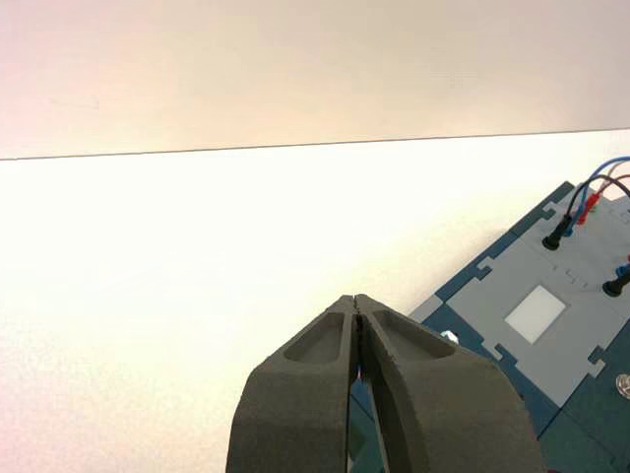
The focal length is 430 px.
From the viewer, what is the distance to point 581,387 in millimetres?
279

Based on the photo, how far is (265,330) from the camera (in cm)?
38.4

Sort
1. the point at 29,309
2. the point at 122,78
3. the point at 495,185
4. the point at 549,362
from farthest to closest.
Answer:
the point at 495,185 > the point at 122,78 > the point at 29,309 > the point at 549,362

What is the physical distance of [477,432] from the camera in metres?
0.07

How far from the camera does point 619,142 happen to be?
1.921ft

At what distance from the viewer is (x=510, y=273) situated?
33.4 centimetres

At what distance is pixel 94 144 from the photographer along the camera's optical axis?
0.50 meters

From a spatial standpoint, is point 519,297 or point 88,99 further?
point 88,99

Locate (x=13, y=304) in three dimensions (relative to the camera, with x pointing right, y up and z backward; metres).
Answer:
(-0.271, -0.061, -0.387)

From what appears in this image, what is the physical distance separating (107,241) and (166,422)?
19.7cm

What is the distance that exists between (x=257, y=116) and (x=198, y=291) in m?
0.22

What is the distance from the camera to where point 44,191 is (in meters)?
0.47

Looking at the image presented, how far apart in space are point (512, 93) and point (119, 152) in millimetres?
486

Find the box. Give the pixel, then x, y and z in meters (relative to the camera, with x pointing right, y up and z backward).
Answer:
(539, 286), at (0.176, -0.039, -0.328)

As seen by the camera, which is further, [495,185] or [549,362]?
[495,185]

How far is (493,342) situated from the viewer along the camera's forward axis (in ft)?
0.97

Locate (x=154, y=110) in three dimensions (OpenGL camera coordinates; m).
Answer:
(-0.179, 0.140, -0.479)

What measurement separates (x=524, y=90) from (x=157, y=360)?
514 mm
